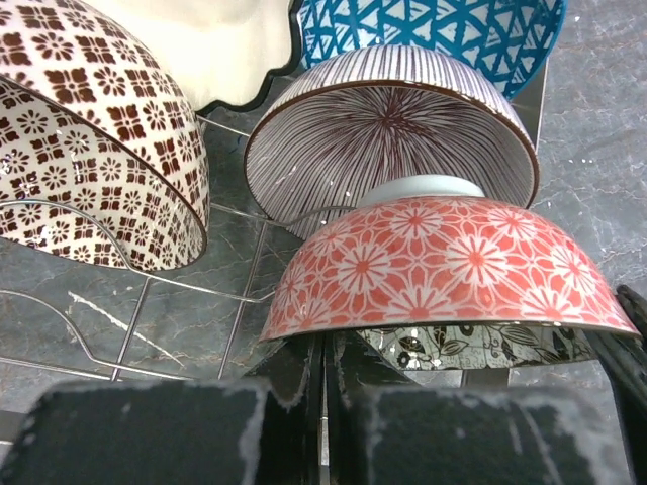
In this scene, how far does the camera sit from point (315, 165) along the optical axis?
0.20 meters

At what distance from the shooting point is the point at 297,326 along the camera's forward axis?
0.09 m

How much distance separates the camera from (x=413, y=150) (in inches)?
7.34

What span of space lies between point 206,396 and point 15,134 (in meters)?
0.20

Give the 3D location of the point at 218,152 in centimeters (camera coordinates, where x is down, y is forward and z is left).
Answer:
(-5.2, 22.9, 6.4)

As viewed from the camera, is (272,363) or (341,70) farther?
(341,70)

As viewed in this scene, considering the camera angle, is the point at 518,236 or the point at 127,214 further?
the point at 127,214

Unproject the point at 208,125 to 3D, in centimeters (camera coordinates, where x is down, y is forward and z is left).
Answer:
(-6.8, 23.0, 7.1)

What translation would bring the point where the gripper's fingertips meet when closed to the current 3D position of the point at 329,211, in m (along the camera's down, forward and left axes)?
(-0.035, 0.061, -0.002)

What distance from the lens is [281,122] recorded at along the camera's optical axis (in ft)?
0.54

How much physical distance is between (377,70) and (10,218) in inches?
6.90

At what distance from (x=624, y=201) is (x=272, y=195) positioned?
0.29 m

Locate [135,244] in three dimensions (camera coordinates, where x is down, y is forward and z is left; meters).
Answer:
(0.001, 0.196, 0.097)

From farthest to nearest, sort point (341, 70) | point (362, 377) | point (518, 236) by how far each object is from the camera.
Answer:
1. point (341, 70)
2. point (518, 236)
3. point (362, 377)

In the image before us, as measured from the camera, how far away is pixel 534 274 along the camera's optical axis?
89 millimetres

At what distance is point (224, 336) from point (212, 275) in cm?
3.4

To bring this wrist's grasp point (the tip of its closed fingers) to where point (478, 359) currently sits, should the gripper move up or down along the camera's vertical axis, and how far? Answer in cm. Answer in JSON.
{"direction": "down", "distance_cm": 3.0}

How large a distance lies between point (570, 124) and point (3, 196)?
1.228 ft

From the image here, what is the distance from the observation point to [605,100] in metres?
0.33

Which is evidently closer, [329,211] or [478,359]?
[478,359]

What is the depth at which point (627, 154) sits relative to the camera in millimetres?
327

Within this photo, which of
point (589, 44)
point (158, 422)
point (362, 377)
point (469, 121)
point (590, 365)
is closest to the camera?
point (158, 422)

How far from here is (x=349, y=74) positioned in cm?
13.4

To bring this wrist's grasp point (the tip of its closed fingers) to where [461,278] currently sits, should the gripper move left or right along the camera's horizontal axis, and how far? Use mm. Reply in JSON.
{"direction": "right", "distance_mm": 31}

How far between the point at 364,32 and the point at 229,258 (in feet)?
0.47

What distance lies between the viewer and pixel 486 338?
162 mm

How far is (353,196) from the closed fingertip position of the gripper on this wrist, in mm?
73
